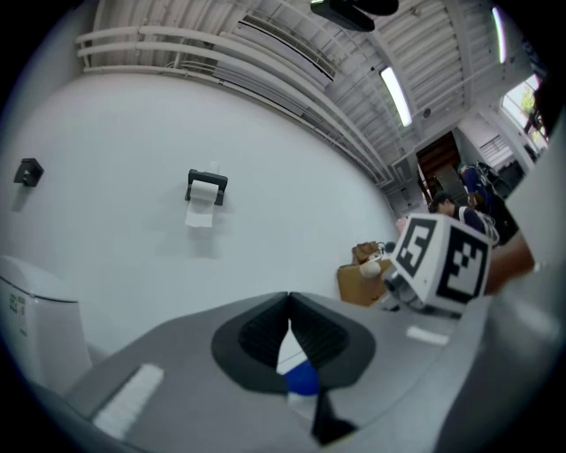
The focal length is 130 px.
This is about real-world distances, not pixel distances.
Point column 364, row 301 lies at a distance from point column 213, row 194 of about 975 millimeters.
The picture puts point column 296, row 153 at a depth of 1225 millimeters.
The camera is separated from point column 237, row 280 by 518 millimeters.
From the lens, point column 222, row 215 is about 586 millimeters away.
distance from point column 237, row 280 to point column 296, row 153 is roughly 1224 millimeters
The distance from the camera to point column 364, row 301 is 664 millimeters.
